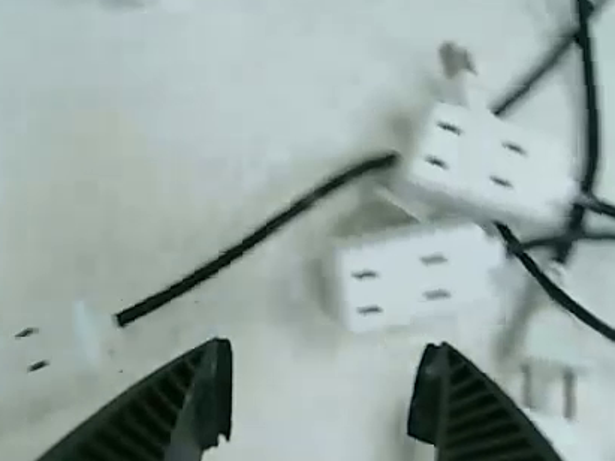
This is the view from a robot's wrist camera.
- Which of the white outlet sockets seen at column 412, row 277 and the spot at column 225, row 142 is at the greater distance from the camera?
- The spot at column 225, row 142 lies farther out.
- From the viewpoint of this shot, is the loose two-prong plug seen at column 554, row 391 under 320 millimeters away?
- Yes.
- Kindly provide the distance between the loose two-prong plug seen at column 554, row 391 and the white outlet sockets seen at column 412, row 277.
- Looks like 61 millimeters.
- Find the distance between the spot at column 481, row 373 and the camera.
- Somewhere near 118 millimeters.
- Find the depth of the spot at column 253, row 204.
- It's about 246 millimeters away.
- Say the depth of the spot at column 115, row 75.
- I'd estimate 269 millimeters.
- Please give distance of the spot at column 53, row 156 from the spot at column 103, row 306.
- Looks like 64 millimeters.
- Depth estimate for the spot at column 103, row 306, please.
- Close to 233 millimeters.
